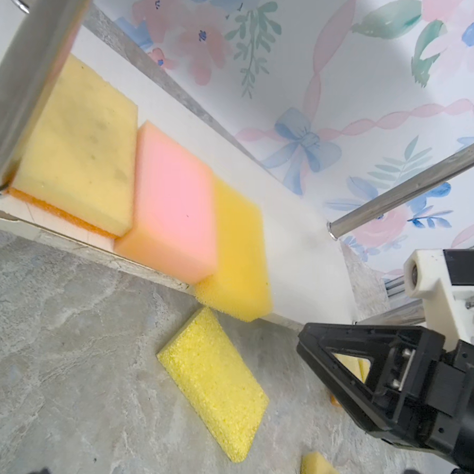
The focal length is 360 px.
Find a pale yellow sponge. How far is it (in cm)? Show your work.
Pixel: (201, 360)
Edges: (181, 329), (255, 433)
Span in pixels = sqrt((255 - 181)^2 + (433 - 329)^2) = 128 px
True span ≈ 12.2 cm
Distance from the camera = focal length * true span / span in pixels = 360 * 12.2 / 128 = 34.3 cm
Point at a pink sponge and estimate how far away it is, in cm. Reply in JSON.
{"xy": [169, 240], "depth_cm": 24.5}
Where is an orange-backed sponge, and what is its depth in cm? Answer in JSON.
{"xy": [233, 291], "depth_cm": 28.8}
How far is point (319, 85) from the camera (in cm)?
55.2
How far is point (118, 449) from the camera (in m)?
0.263
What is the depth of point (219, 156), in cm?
39.2
